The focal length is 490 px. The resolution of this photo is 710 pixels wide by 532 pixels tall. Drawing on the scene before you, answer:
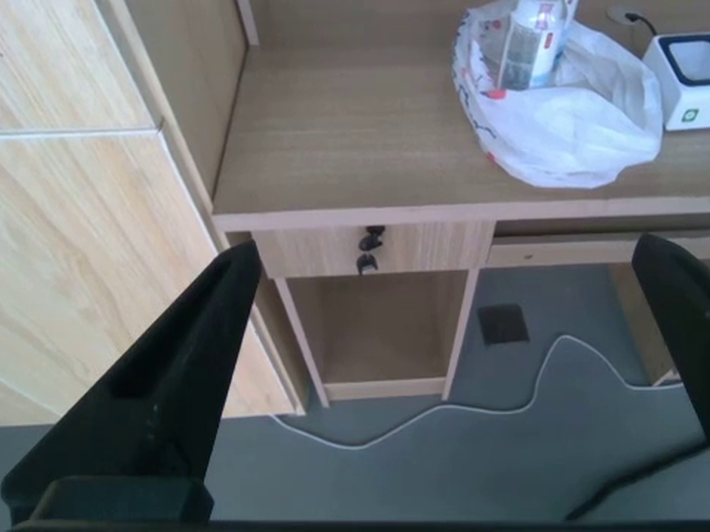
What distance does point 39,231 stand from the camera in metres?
0.540

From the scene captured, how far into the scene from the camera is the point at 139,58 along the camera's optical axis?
1.309 ft

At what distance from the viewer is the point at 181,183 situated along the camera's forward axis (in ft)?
1.586

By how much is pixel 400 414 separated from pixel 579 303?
0.519 metres

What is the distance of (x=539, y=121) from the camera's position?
1.542 ft

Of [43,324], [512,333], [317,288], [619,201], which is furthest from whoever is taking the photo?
[512,333]

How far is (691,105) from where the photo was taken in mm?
530

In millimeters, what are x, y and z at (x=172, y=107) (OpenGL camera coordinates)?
(-157, 138, -440)

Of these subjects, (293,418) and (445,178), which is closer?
(445,178)

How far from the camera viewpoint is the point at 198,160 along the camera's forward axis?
0.498 m

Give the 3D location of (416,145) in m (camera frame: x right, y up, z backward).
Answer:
(0.072, 0.138, -0.561)

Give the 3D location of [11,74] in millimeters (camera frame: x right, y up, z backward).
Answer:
(-261, 146, -398)

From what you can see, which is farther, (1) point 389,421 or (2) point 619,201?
(1) point 389,421

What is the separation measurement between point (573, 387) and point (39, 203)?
101.9 cm

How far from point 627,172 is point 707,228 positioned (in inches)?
6.63

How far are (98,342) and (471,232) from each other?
1.803 ft

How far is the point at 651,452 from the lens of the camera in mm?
963

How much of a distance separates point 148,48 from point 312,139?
0.211m

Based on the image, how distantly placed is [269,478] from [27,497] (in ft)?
3.335

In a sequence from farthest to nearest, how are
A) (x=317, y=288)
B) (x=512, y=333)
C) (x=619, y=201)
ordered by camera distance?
(x=512, y=333), (x=317, y=288), (x=619, y=201)

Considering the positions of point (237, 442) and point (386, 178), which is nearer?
point (386, 178)

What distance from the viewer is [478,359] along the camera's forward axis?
3.606ft

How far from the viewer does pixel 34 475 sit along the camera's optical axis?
0.073 m
